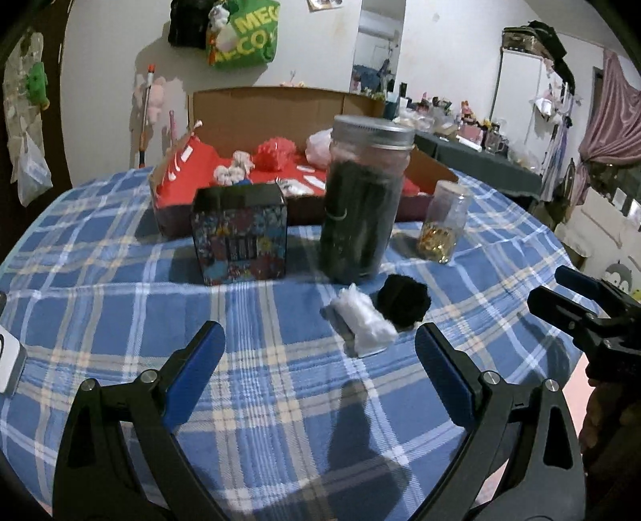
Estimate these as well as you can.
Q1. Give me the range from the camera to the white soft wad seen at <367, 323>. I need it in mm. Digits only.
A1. 150

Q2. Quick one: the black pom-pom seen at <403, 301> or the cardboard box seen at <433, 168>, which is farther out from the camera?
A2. cardboard box

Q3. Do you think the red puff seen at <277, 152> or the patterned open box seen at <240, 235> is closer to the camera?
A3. patterned open box

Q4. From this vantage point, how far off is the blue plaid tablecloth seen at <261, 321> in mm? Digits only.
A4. 165

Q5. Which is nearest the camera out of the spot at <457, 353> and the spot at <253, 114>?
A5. spot at <457, 353>

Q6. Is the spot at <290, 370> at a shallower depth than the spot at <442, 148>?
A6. yes

